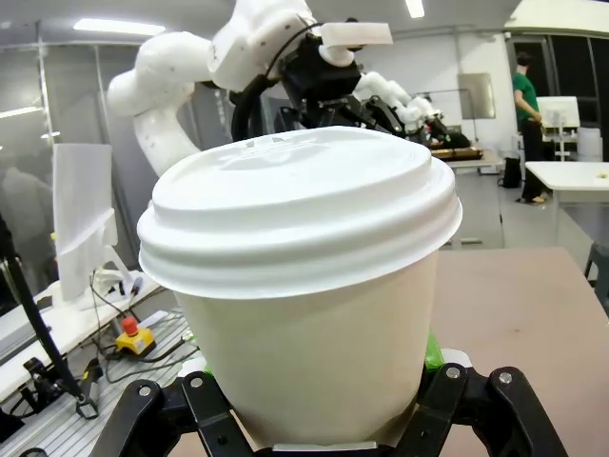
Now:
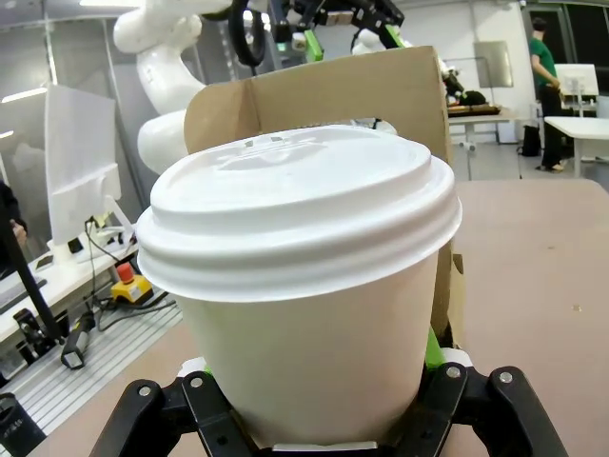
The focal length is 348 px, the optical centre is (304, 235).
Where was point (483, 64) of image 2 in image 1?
[467, 96]
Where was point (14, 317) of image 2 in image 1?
[25, 366]
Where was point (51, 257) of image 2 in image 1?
[50, 298]
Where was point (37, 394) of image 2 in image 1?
[53, 443]
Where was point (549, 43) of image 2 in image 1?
[532, 77]
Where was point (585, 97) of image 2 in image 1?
[566, 129]
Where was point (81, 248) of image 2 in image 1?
[82, 293]
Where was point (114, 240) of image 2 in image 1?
[115, 289]
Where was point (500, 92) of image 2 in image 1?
[482, 124]
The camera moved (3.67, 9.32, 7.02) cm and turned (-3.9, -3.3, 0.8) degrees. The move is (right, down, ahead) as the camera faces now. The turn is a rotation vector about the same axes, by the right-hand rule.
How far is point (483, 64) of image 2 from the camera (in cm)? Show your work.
Same point in image 1: (467, 96)
Lens distortion: too large to triangulate
Estimated depth: about 472.2 cm
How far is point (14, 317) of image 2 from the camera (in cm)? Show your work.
Same point in image 1: (25, 366)
Lens distortion: too large to triangulate
Estimated depth: about 58.0 cm
